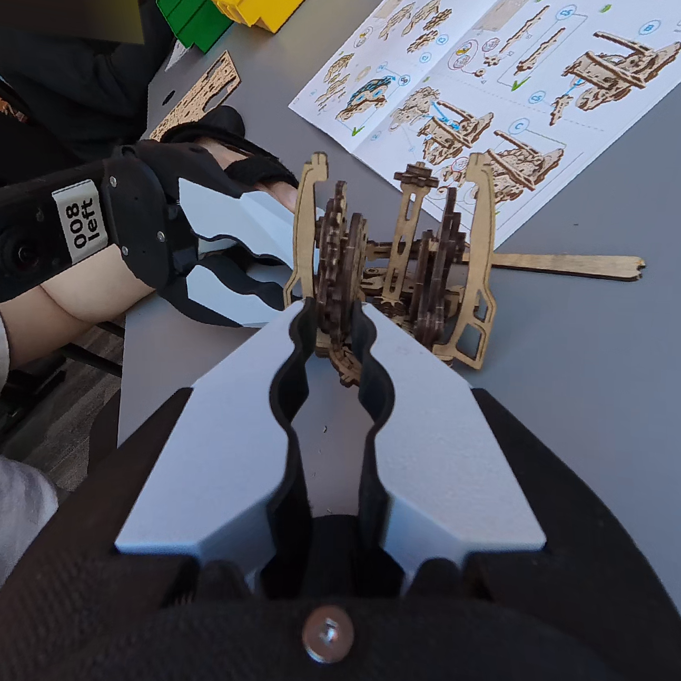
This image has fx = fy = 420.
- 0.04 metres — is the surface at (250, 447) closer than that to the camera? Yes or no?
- no
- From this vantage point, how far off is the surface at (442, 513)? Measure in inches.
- 2.7 inches
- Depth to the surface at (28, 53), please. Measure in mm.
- 879 millimetres
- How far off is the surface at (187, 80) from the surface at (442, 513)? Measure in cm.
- 89.6 centimetres
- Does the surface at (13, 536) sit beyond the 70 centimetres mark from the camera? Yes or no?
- no
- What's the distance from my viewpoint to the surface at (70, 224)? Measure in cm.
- 22.1 centimetres
